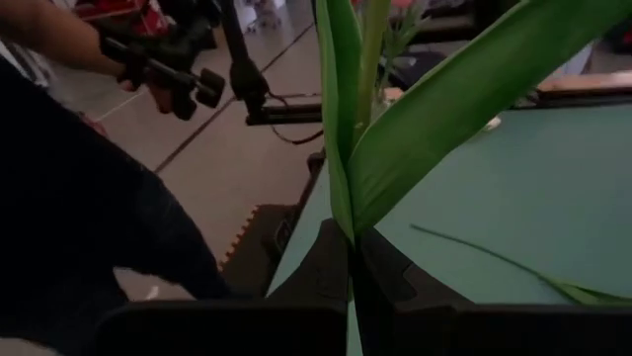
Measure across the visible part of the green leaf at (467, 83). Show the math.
Actual span ≈ 2.1 cm
Edge pixels: (447, 59), (493, 116)
Span in pixels = √((493 - 447)² + (116 - 59)²) = 73 px
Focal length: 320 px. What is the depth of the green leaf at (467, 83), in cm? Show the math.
Distance from the camera = focal length · actual span / span in pixels = 320 · 2.1 / 73 = 9.2 cm
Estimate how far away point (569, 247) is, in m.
0.432
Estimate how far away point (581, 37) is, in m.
0.083
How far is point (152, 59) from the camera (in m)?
0.517
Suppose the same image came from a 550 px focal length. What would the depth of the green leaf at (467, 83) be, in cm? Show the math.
Distance from the camera = focal length · actual span / span in pixels = 550 · 2.1 / 73 = 15.8 cm
